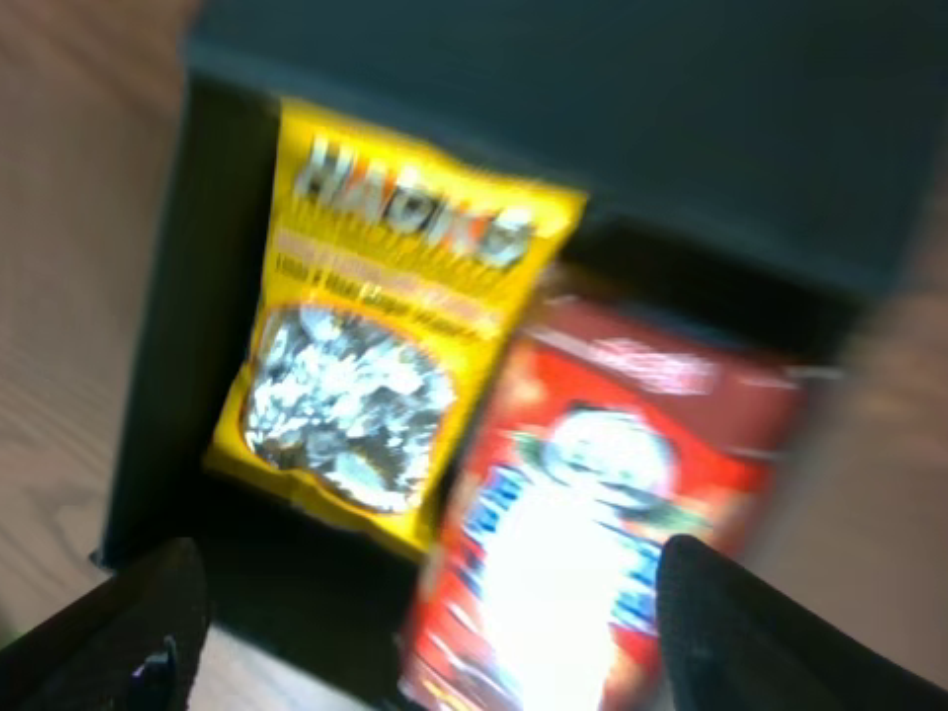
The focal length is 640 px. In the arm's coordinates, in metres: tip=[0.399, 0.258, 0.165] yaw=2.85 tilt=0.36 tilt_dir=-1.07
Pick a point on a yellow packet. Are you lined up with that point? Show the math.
Yellow packet: at (370, 315)
Going straight down, the gripper lands at: (510, 415)
Error right in the picture ≈ -0.057 m
Error up in the picture ≈ 0.023 m
Picture right, in the arm's axes = (cos(yaw), sin(yaw)) = (cos(2.85), sin(2.85)) = (-0.958, 0.287)
Picture up, in the arm's axes = (-sin(yaw), cos(yaw)) = (-0.287, -0.958)
Move = error right × picture right + error up × picture up = -0.057 × (-0.958, 0.287) + 0.023 × (-0.287, -0.958) = (0.048, -0.038) m
Target = tip + move = (0.399, 0.258) + (0.048, -0.038) = (0.447, 0.220) m
Distance to move = √(0.048² + (-0.038)²) = 0.061 m
Lined up (within 0.02 m)? 0.061 ≥ 0.02, so no
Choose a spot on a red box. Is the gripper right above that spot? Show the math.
Red box: at (607, 516)
Going straight down, the gripper lands at: (510, 415)
Error right in the picture ≈ 0.029 m
Error up in the picture ≈ -0.025 m
Picture right, in the arm's axes = (cos(yaw), sin(yaw)) = (cos(2.85), sin(2.85)) = (-0.958, 0.287)
Picture up, in the arm's axes = (-sin(yaw), cos(yaw)) = (-0.287, -0.958)
Move = error right × picture right + error up × picture up = 0.029 × (-0.958, 0.287) + (-0.025) × (-0.287, -0.958) = (-0.021, 0.032) m
Target = tip + move = (0.399, 0.258) + (-0.021, 0.032) = (0.378, 0.290) m
Distance to move = √((-0.021)² + 0.032²) = 0.038 m
Lined up (within 0.02 m)? 0.038 ≥ 0.02, so no
